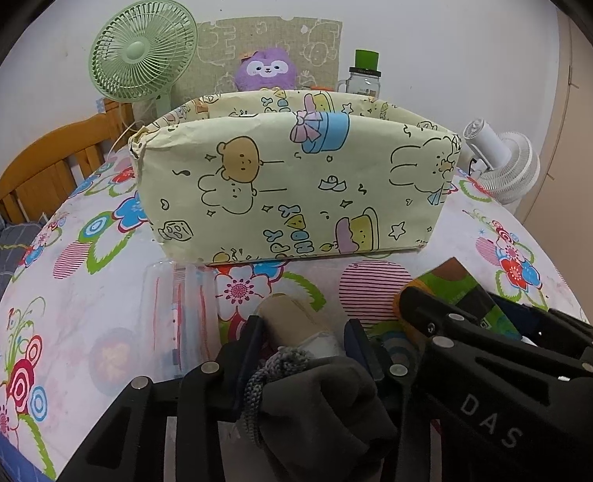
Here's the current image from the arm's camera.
[INFO] the beige soft roll near (291,319) distance from pixel (315,170): 7.5 cm
[INFO] proximity winner the beige soft roll near (291,319) vs pixel (224,304): the beige soft roll near (291,319)
[INFO] pixel (275,311) or pixel (454,321) farther away: pixel (275,311)
[INFO] pixel (461,107) vs pixel (315,170) nearer camera: pixel (315,170)
